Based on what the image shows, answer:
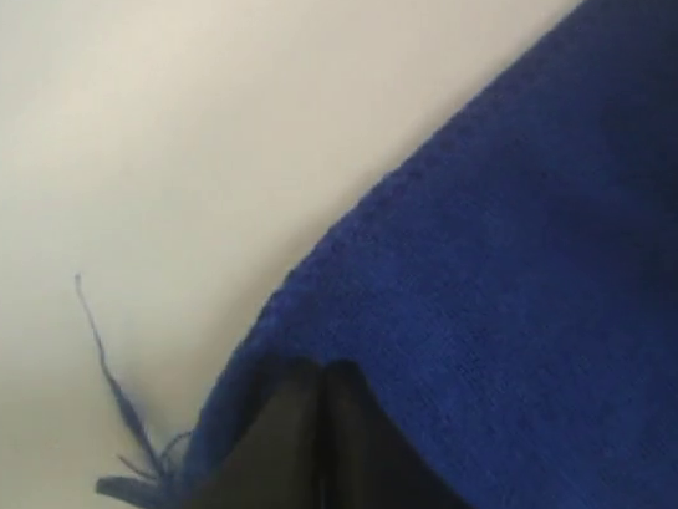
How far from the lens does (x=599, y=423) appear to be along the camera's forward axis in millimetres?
132

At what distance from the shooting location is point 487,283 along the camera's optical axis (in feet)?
0.44

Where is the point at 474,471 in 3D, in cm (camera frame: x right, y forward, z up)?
(2.7, 12.7, -4.4)

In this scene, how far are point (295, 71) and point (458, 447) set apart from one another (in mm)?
92

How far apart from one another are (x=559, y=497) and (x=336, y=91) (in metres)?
0.10

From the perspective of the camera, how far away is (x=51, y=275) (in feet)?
0.46

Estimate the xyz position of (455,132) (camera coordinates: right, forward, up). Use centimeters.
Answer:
(2.7, 14.2, 2.8)

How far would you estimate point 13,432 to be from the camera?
0.14m

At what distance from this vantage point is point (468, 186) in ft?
0.46

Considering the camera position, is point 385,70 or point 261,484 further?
point 385,70

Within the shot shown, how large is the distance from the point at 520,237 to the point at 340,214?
41mm

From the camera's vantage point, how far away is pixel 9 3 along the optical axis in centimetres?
14.8

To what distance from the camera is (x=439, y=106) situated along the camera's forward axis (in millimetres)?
145

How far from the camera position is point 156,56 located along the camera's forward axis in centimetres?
14.7

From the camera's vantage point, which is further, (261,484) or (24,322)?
(24,322)

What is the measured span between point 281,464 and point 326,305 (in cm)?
5.3
